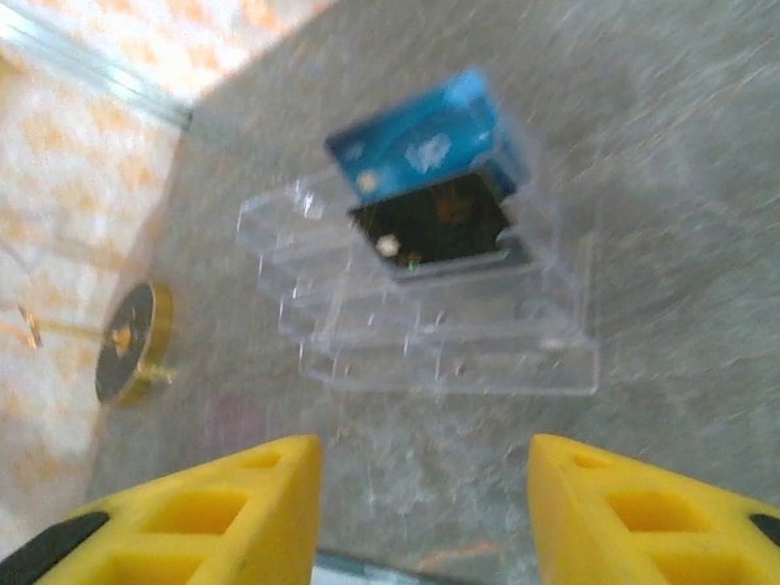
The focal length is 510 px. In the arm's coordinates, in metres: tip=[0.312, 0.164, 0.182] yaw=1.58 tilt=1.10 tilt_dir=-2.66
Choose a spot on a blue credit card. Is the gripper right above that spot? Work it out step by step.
Blue credit card: at (446, 132)
Spot straight below the gripper: (699, 490)
Error right in the image ≈ -0.040 m
Error up in the image ≈ 0.138 m
Image right, in the arm's axes = (cos(yaw), sin(yaw)) = (cos(1.58), sin(1.58)) = (-0.009, 1.000)
Image up, in the arm's axes = (-sin(yaw), cos(yaw)) = (-1.000, -0.009)
Move = error right × image right + error up × image up = -0.040 × (-0.009, 1.000) + 0.138 × (-1.000, -0.009) = (-0.138, -0.041) m
Target = tip + move = (0.312, 0.164) + (-0.138, -0.041) = (0.174, 0.123) m
Distance to move = √((-0.138)² + (-0.041)²) = 0.144 m
Lined up (within 0.02 m)? 0.144 ≥ 0.02, so no
